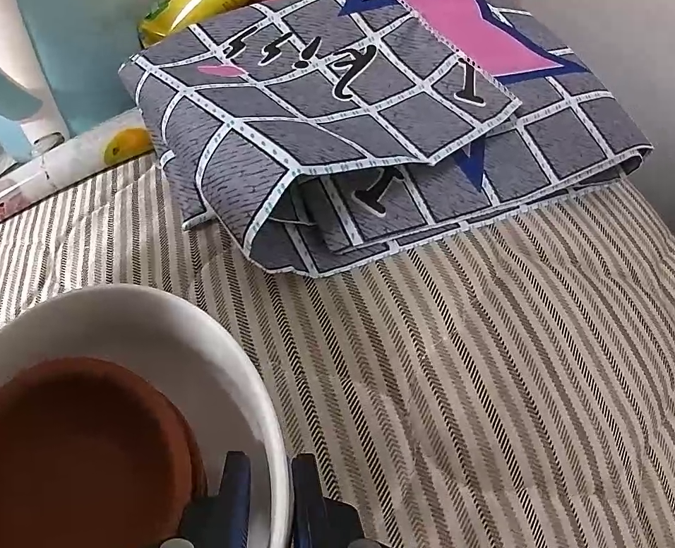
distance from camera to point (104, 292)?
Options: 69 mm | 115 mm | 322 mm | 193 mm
115 mm
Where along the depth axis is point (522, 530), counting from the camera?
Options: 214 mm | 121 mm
121 mm
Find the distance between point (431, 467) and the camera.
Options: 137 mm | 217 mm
137 mm
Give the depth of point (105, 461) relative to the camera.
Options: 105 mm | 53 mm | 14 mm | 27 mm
105 mm
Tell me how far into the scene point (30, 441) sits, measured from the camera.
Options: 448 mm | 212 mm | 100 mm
100 mm
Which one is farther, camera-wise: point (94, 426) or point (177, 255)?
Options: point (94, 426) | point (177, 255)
point (177, 255)
